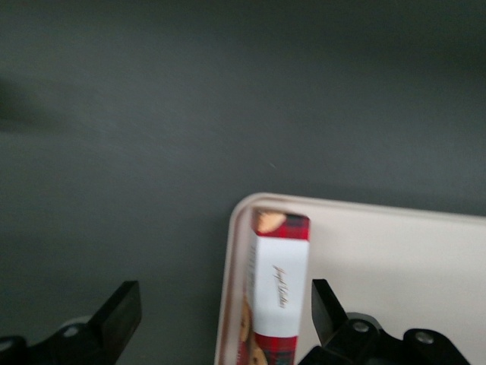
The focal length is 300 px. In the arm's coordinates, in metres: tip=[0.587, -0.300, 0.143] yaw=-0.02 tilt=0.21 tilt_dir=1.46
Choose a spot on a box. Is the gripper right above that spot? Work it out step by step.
Box: pixel (278, 293)
Spot straight below the gripper: (229, 245)
Gap right in the image ≈ 0.039 m
Gap up in the image ≈ -0.028 m
Image right, in the arm's axes = (cos(yaw), sin(yaw)) = (cos(-0.02), sin(-0.02)) = (1.000, -0.020)
Image up, in the arm's axes = (-sin(yaw), cos(yaw)) = (0.020, 1.000)
Move = gap right × image right + gap up × image up = 0.039 × (1.000, -0.020) + (-0.028) × (0.020, 1.000) = (0.038, -0.029) m
Goal = tip + move = (0.587, -0.300) + (0.038, -0.029) = (0.625, -0.329) m
Distance to move = √(0.038² + (-0.029)²) = 0.048 m
Lined up (within 0.02 m)? 0.048 ≥ 0.02, so no
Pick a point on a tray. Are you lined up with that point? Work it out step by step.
Tray: pixel (395, 251)
Spot straight below the gripper: (229, 245)
Gap right in the image ≈ 0.165 m
Gap up in the image ≈ -0.010 m
Image right, in the arm's axes = (cos(yaw), sin(yaw)) = (cos(-0.02), sin(-0.02)) = (1.000, -0.020)
Image up, in the arm's axes = (-sin(yaw), cos(yaw)) = (0.020, 1.000)
Move = gap right × image right + gap up × image up = 0.165 × (1.000, -0.020) + (-0.010) × (0.020, 1.000) = (0.165, -0.013) m
Goal = tip + move = (0.587, -0.300) + (0.165, -0.013) = (0.752, -0.313) m
Distance to move = √(0.165² + (-0.013)²) = 0.166 m
Lined up (within 0.02 m)? 0.166 ≥ 0.02, so no
